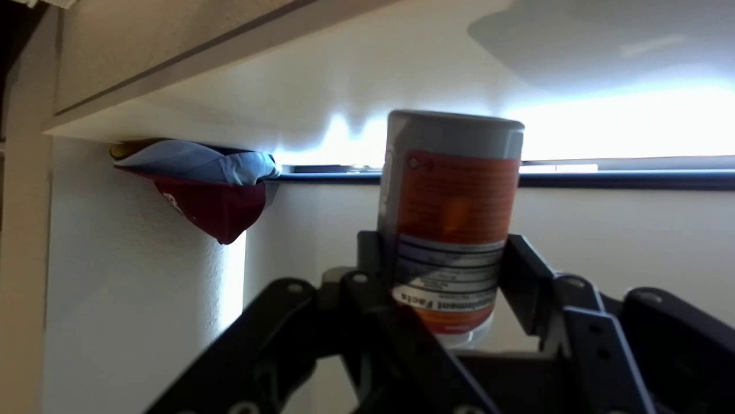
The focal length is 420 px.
For this image, is the camera closer to the bottle at (457, 195) or not, when compared with point (204, 297)? Write 1 for yes and 0 for no.
Answer:
1
Roughly how far is the bottle at (457, 195) from point (313, 162) in the actual scene? No need to be exact.
Answer:
Around 675 millimetres
In terms of distance from the camera, does point (585, 381) exceed point (124, 98)? Write 1 for yes and 0 for no.
Answer:
0
What's the depth to point (313, 162)? No need to be exact.
Answer:
Around 800 millimetres
quick q: point (186, 97) farther from cam than point (333, 33)? Write 1 for yes and 0 for no.
Answer:
1
